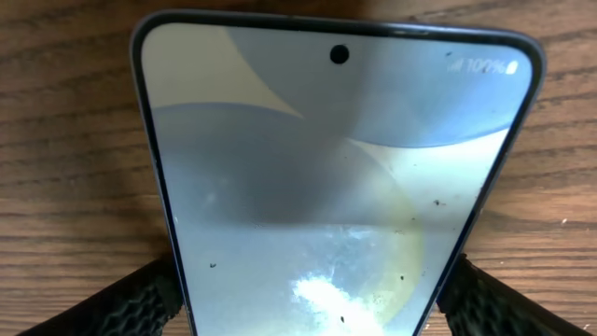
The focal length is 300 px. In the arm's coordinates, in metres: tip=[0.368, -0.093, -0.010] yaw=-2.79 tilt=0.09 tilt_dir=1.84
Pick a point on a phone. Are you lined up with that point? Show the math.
Phone: at (332, 125)
Going straight down, the gripper lands at: (296, 276)
Gap right in the image ≈ 0.008 m
Gap up in the image ≈ 0.054 m
Image right, in the arm's axes = (cos(yaw), sin(yaw)) = (cos(-2.79), sin(-2.79)) = (-0.939, -0.344)
Image up, in the arm's axes = (-sin(yaw), cos(yaw)) = (0.344, -0.939)
Move = gap right · image right + gap up · image up = 0.008 · (-0.939, -0.344) + 0.054 · (0.344, -0.939) = (0.011, -0.053) m
Goal = tip + move = (0.368, -0.093) + (0.011, -0.053) = (0.379, -0.146) m
Length of the move = √(0.011² + (-0.053)²) = 0.054 m
Lined up (within 0.02 m)? 0.054 ≥ 0.02, so no
